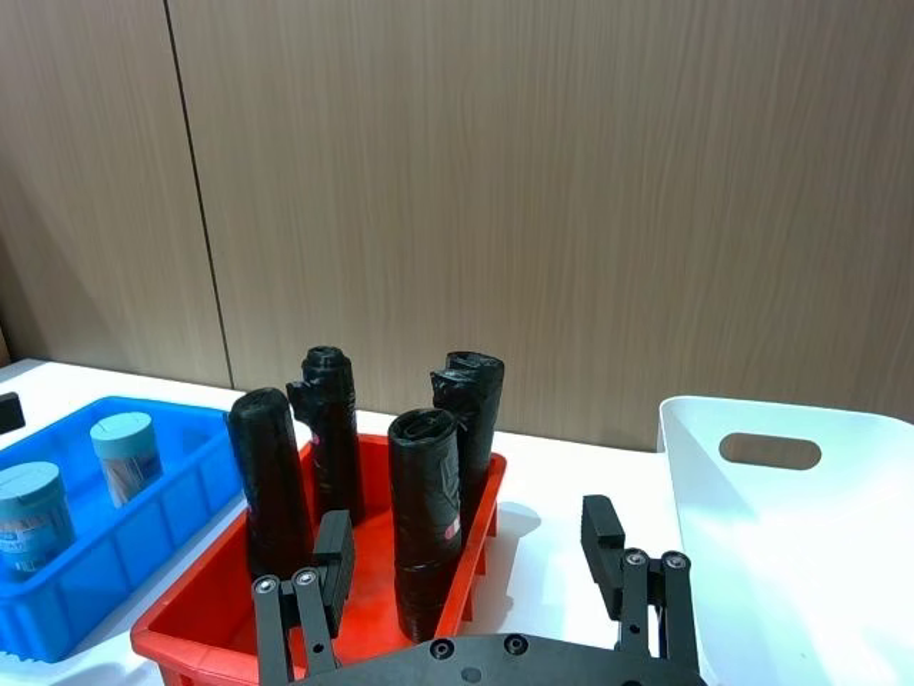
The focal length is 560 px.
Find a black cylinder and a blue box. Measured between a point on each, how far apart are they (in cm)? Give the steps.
Black cylinder: pixel (423, 435), depth ≈ 33.8 cm
Blue box: pixel (49, 610), depth ≈ 35.7 cm
Offset in the image plane ≈ 26.8 cm
Depth offset = 35.7 - 33.8 = 1.9 cm
Distance = √(offset in the image plane² + depth offset²) = √(26.8² + 1.9²) = 26.9 cm
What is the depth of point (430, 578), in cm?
36.3
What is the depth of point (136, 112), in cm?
66.1
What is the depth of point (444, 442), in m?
0.332
